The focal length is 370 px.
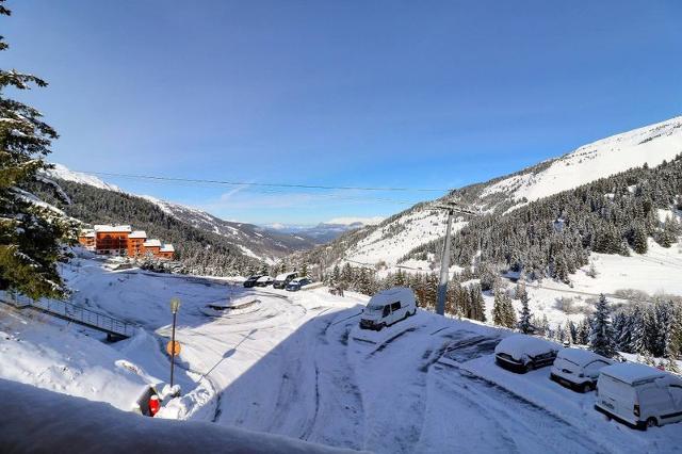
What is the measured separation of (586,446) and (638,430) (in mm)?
2245

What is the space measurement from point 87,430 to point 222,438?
679 millimetres

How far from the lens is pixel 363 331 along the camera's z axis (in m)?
25.7

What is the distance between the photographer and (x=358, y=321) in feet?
97.1

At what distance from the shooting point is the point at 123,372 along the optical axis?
1530 centimetres

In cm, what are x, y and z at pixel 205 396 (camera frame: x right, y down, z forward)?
(-606, 758, 1639)

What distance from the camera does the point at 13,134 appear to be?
1402 centimetres

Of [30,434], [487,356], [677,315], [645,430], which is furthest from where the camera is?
[677,315]

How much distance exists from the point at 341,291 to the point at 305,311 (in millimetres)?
10790

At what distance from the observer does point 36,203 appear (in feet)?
48.1

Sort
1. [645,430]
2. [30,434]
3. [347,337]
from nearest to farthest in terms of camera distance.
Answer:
[30,434], [645,430], [347,337]

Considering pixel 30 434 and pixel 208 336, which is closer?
pixel 30 434

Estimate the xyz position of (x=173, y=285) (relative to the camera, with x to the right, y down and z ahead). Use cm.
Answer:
(-2245, 777, 4916)

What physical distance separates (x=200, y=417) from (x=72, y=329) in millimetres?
8787

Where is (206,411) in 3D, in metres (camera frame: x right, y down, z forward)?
(-5.47, 7.50, 14.91)

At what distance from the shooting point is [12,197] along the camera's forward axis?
1442cm

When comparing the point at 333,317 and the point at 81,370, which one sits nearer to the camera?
the point at 81,370

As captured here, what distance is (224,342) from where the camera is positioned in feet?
83.5

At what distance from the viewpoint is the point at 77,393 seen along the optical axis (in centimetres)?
1238

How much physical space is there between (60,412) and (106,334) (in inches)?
979

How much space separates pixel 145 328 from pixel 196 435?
32.0m

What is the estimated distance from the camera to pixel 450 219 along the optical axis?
108 feet

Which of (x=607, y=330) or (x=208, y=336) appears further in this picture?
(x=607, y=330)
